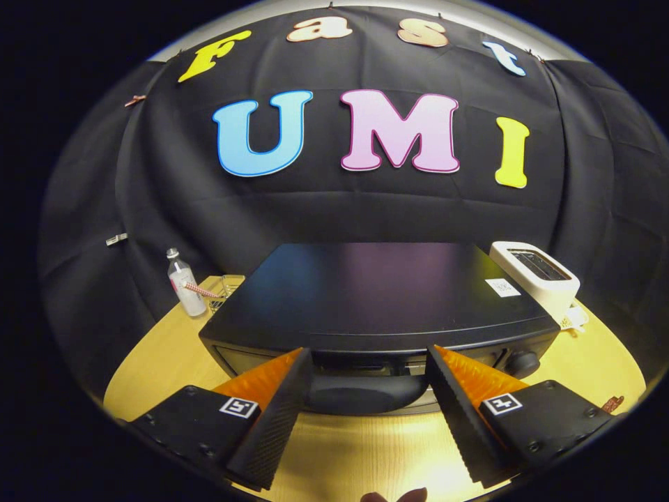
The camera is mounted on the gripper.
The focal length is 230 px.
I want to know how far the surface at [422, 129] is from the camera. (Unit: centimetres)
Maybe 53 centimetres.

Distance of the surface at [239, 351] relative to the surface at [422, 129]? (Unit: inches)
About 28 inches apart.

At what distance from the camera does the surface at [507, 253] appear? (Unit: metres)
0.34 metres, roughly.

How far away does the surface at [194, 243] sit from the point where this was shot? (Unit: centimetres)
The surface at [194, 243] sits about 70 centimetres away.

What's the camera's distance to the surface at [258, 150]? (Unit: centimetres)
Roughly 59 centimetres.

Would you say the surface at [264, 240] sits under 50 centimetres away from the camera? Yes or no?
No.

